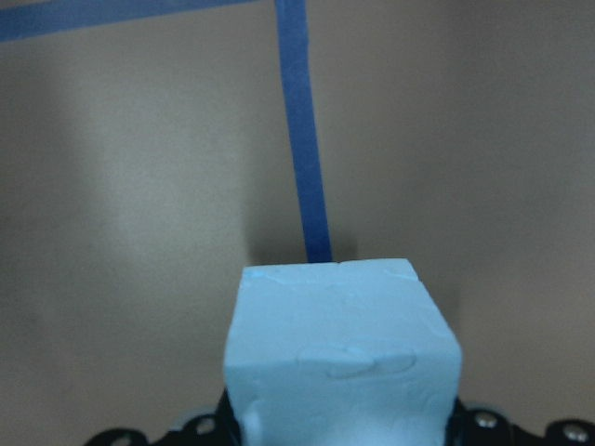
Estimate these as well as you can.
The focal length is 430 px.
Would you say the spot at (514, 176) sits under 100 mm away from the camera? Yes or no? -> no
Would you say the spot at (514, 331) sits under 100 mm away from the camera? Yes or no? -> no
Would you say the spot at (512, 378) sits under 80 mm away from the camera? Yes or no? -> no
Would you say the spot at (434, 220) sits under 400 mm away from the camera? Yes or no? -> yes
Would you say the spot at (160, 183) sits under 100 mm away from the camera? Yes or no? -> no
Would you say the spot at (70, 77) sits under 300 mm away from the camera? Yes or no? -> yes
